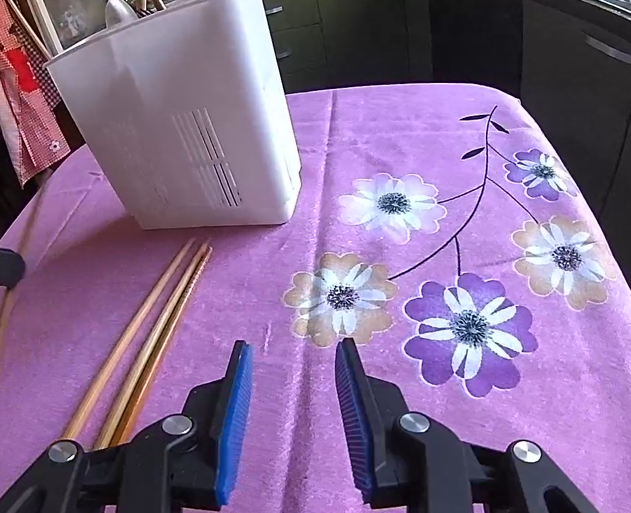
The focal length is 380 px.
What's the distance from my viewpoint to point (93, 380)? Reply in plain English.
19.8 cm or so.
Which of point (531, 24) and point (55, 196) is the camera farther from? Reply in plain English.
The more distant is point (531, 24).
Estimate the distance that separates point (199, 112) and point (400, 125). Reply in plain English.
Best guess: 20.5 cm.
